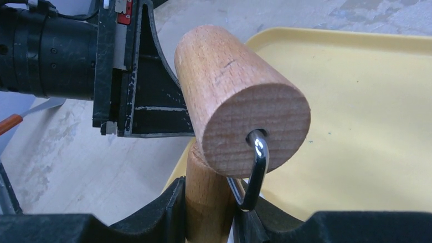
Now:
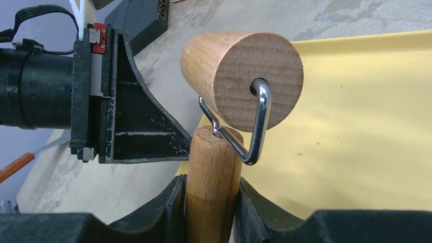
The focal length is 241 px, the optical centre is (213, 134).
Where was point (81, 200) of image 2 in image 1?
[75, 168]
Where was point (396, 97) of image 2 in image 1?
[399, 107]
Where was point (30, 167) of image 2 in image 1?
[16, 128]
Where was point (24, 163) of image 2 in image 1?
[11, 125]
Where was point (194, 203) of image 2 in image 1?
moved
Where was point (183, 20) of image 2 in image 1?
out of view
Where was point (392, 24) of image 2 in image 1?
[406, 33]
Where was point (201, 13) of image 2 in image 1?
out of view
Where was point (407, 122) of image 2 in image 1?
[405, 132]
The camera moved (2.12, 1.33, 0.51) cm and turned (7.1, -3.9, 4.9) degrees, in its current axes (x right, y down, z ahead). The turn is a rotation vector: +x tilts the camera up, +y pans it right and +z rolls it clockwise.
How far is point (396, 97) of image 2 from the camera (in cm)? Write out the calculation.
Same point in image 1: (399, 107)
Lens distortion: small
Without the rotation = (399, 107) rotated by (-7.1, 3.9, -4.9) degrees = (423, 119)
Parallax in x = 423 - 396 = 27 px
Pixels from centre = 423 - 213 = 210 px
Depth = (focal length * move right - pixels from centre * move ahead) / parallax = (241 * 2.12 - 210 * 0.51) / 27 = (510.92 - 107.1) / 27 = 403.82 / 27 = 15.0 cm
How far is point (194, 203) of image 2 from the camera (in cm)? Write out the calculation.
Same point in image 1: it moved, so can't triangulate
Estimated depth ≈ 10.6 cm
